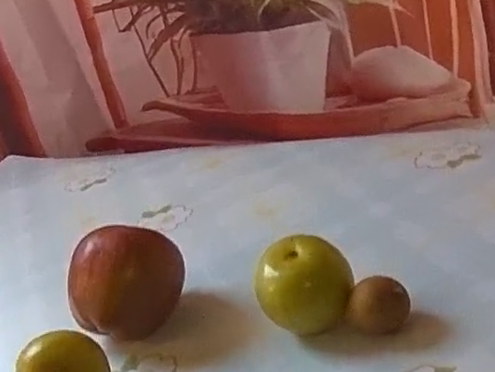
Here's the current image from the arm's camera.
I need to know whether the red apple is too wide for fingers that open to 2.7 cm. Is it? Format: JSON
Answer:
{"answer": true}
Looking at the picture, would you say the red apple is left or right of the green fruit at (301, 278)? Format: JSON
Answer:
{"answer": "left"}
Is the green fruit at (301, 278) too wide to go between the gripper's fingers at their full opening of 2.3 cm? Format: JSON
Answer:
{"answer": true}
